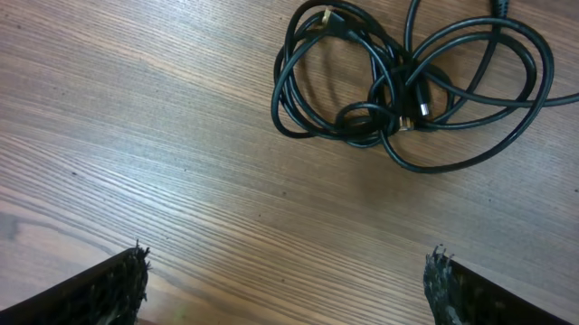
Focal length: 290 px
Query: is the camera less than 23 inches away from the point at (438, 236)
(yes/no)
Result: Yes.
Query: Tell me if the point at (352, 183) is nearer to the camera than 16 inches. (yes/no)
Result: Yes.
Query: Please verify whether the lens is less than 7 inches from the point at (76, 119). (yes/no)
Result: No.
